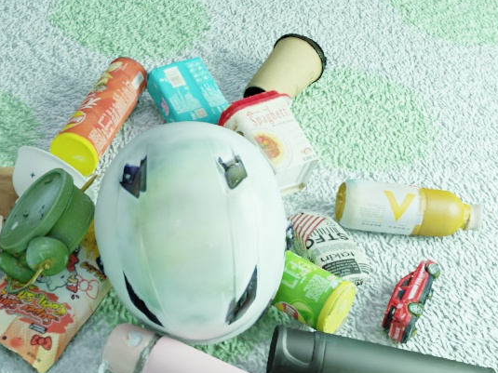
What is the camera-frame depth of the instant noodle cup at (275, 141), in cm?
119.5
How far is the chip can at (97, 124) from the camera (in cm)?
124.9
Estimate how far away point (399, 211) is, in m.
1.115
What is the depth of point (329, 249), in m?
1.065
